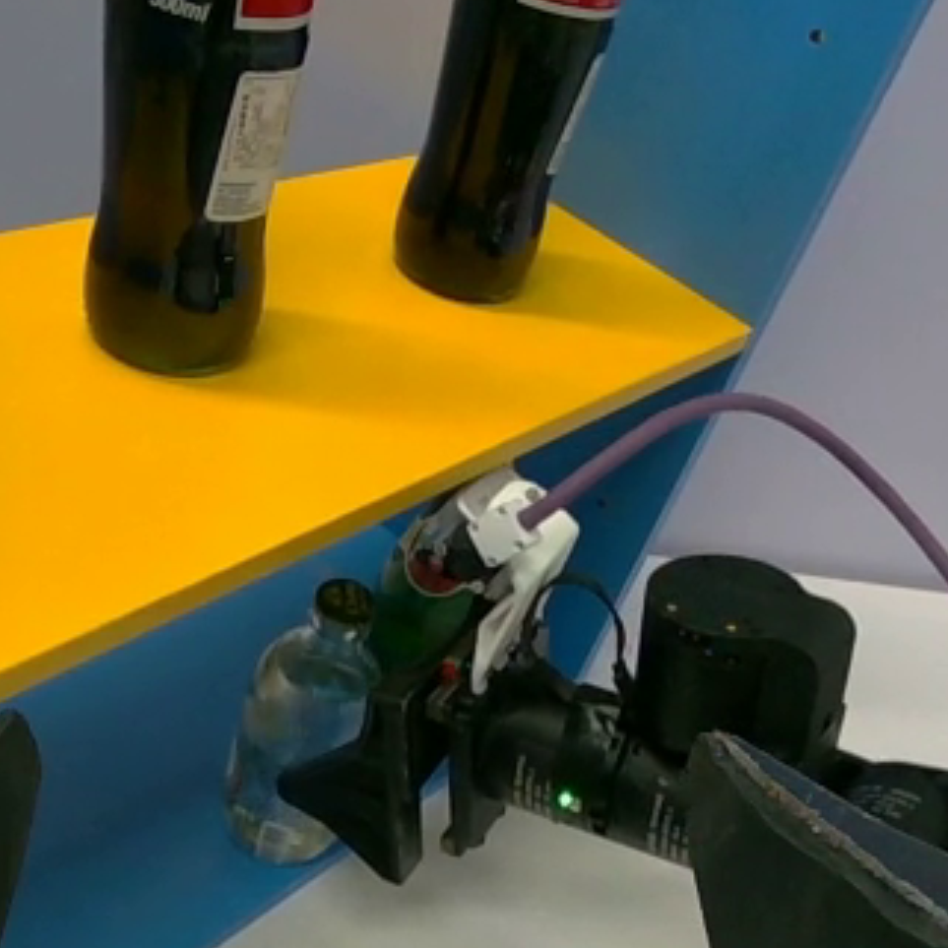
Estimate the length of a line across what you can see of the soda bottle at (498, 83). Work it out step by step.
Real size ≈ 5.7 cm
Edge pixels: (443, 66), (579, 108)
Size in the image = √((579 - 443)² + (108 - 66)²) = 142 px
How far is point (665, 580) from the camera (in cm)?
41.5
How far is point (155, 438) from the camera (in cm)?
38.9
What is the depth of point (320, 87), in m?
0.654
